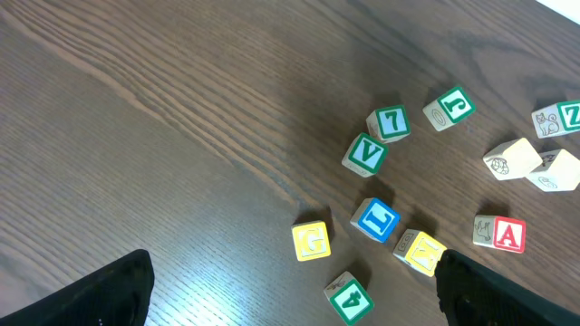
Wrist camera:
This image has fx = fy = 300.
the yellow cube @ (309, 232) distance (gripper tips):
170 mm.
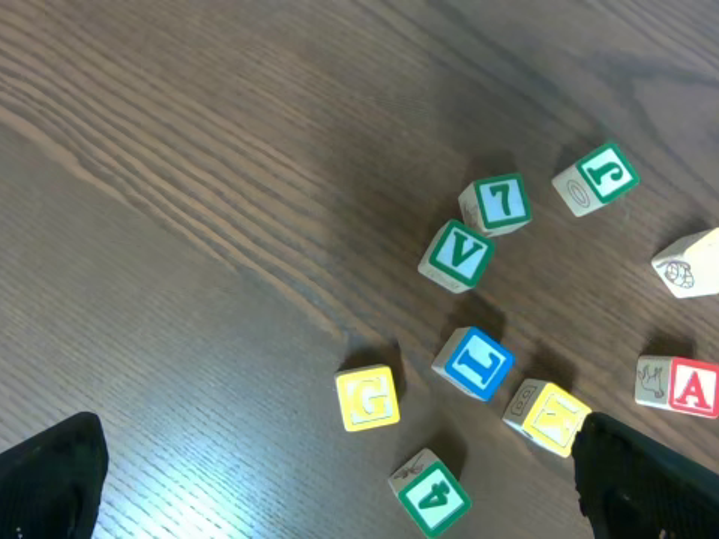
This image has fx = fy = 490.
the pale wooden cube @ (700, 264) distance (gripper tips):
284 mm.
